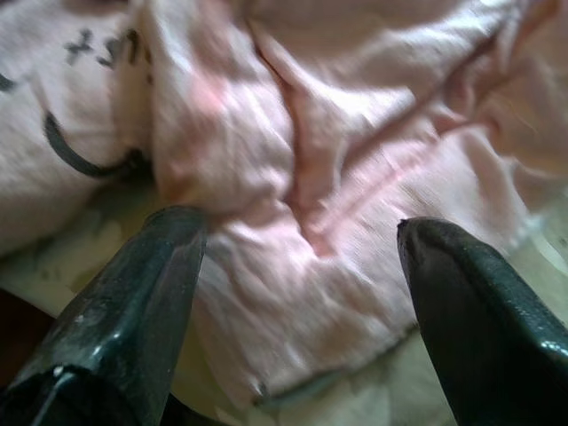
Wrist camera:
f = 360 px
How far do you reckon the point at (x=337, y=20) is from the point at (x=23, y=171)? (in cm) Answer: 10.8 centimetres
Verify: the point at (x=173, y=249) has smaller depth from the camera than the point at (x=353, y=159). Answer: yes
is the point at (x=9, y=201) closer than 6 centimetres to the camera Answer: no
From where this photo was taken, how far away is the point at (x=109, y=119)? (in cm) Answer: 10.8 centimetres
The point at (x=4, y=199) is how far from the camera? (in cm) Answer: 10.9 centimetres
